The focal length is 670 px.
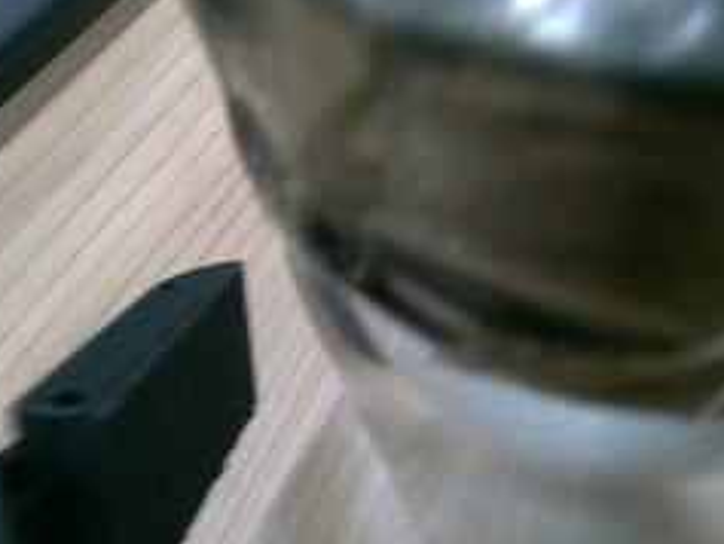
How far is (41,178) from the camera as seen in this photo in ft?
0.450

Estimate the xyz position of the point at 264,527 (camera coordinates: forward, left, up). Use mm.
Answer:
(96, 13, -35)

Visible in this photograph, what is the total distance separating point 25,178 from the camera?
0.452 ft

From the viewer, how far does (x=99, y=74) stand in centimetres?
15.1

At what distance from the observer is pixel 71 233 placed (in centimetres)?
12.9

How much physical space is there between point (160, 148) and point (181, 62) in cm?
2.4

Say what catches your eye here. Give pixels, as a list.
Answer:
- jar (633, 239)

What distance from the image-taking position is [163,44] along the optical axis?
0.505 feet

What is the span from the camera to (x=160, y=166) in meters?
0.135

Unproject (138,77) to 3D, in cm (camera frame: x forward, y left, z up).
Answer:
(14.9, 4.7, 4.2)

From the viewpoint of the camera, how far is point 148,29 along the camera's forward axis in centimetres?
15.8

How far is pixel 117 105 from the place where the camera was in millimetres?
146
